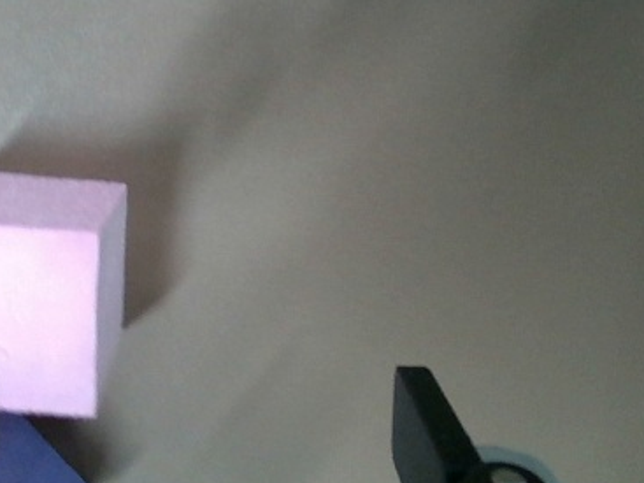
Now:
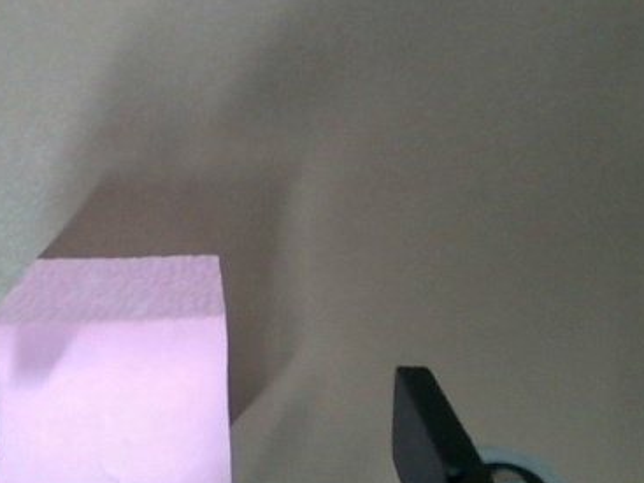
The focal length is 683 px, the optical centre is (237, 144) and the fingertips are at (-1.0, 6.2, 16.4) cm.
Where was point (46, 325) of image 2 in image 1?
out of view
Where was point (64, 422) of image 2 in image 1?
out of view
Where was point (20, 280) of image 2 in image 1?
out of view
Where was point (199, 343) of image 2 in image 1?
[76, 252]
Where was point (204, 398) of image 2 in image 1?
[77, 295]
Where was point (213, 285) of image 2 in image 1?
[106, 208]
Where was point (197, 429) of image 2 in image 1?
[70, 319]
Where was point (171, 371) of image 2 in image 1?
[53, 272]
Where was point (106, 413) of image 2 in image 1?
out of view
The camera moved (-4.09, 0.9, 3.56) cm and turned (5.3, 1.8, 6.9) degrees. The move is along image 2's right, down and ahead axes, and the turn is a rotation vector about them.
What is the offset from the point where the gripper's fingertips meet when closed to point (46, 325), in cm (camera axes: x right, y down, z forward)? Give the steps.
Match in image 1: out of view, so can't triangulate
Depth ≈ 16.6 cm
Right of the camera = (x - centre x) · depth / focal length = (46 - 237) · 16.6 / 683 = -4.6 cm
Down from the camera = (y - centre y) · depth / focal length = (325 - 144) · 16.6 / 683 = 4.4 cm
From the fingertips = (right, down, depth) - fingertips = (-4.6, 4.4, 16.6) - (-1.0, 6.2, 16.4) = (-3.6, -1.8, 0.2) cm
Between the fingers? no
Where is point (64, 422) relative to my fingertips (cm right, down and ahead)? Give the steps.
Match in image 1: out of view, so can't triangulate
Depth ≈ 16.9 cm
Right of the camera = (x - centre x) · depth / focal length = (64 - 237) · 16.9 / 683 = -4.3 cm
Down from the camera = (y - centre y) · depth / focal length = (422 - 144) · 16.9 / 683 = 6.9 cm
From the fingertips = (right, down, depth) - fingertips = (-4.3, 6.9, 16.9) - (-1.0, 6.2, 16.4) = (-3.3, 0.7, 0.5) cm
Between the fingers? maybe
